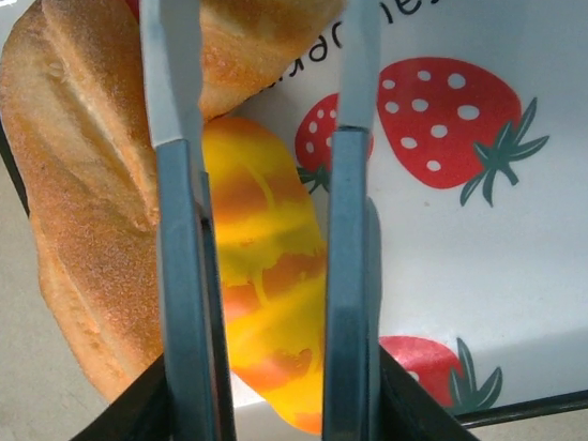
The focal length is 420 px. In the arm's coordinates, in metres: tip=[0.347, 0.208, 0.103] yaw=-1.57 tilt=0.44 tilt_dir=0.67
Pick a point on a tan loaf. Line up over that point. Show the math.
Tan loaf: at (75, 202)
Going straight down, the gripper lands at: (317, 293)
Offset right in the image ≈ -0.086 m
Offset up in the image ≈ 0.032 m
Image right, in the arm's axes = (cos(yaw), sin(yaw)) = (cos(-1.57), sin(-1.57)) = (0.001, -1.000)
Image up, in the arm's axes = (-sin(yaw), cos(yaw)) = (1.000, 0.001)
Move = offset right × image right + offset up × image up = -0.086 × (0.001, -1.000) + 0.032 × (1.000, 0.001) = (0.032, 0.086) m
Target = tip + move = (0.347, 0.208) + (0.032, 0.086) = (0.379, 0.294) m
Length of the move = √(0.032² + 0.086²) = 0.092 m
Lined up to begin with (within 0.02 m)? 0.092 ≥ 0.02, so no
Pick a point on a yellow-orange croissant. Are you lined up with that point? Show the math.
Yellow-orange croissant: at (268, 277)
Going straight down, the gripper lands at: (317, 293)
Offset right in the image ≈ -0.016 m
Offset up in the image ≈ 0.006 m
Image right, in the arm's axes = (cos(yaw), sin(yaw)) = (cos(-1.57), sin(-1.57)) = (0.001, -1.000)
Image up, in the arm's axes = (-sin(yaw), cos(yaw)) = (1.000, 0.001)
Move = offset right × image right + offset up × image up = -0.016 × (0.001, -1.000) + 0.006 × (1.000, 0.001) = (0.006, 0.016) m
Target = tip + move = (0.347, 0.208) + (0.006, 0.016) = (0.353, 0.224) m
Length of the move = √(0.006² + 0.016²) = 0.017 m
Lined up (within 0.02 m)? 0.017 < 0.02, so yes
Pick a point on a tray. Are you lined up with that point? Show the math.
Tray: at (524, 267)
Going straight down, the gripper lands at: (317, 293)
Offset right in the image ≈ 0.074 m
Offset up in the image ≈ 0.004 m
Image right, in the arm's axes = (cos(yaw), sin(yaw)) = (cos(-1.57), sin(-1.57)) = (0.001, -1.000)
Image up, in the arm's axes = (-sin(yaw), cos(yaw)) = (1.000, 0.001)
Move = offset right × image right + offset up × image up = 0.074 × (0.001, -1.000) + 0.004 × (1.000, 0.001) = (0.004, -0.074) m
Target = tip + move = (0.347, 0.208) + (0.004, -0.074) = (0.351, 0.134) m
Length of the move = √(0.004² + (-0.074)²) = 0.074 m
Lined up (within 0.02 m)? 0.074 ≥ 0.02, so no
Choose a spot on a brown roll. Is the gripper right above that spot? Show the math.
Brown roll: at (258, 20)
Going straight down, the gripper lands at: (317, 293)
Offset right in the image ≈ -0.020 m
Offset up in the image ≈ 0.092 m
Image right, in the arm's axes = (cos(yaw), sin(yaw)) = (cos(-1.57), sin(-1.57)) = (0.001, -1.000)
Image up, in the arm's axes = (-sin(yaw), cos(yaw)) = (1.000, 0.001)
Move = offset right × image right + offset up × image up = -0.020 × (0.001, -1.000) + 0.092 × (1.000, 0.001) = (0.092, 0.020) m
Target = tip + move = (0.347, 0.208) + (0.092, 0.020) = (0.439, 0.228) m
Length of the move = √(0.092² + 0.020²) = 0.094 m
Lined up (within 0.02 m)? 0.094 ≥ 0.02, so no
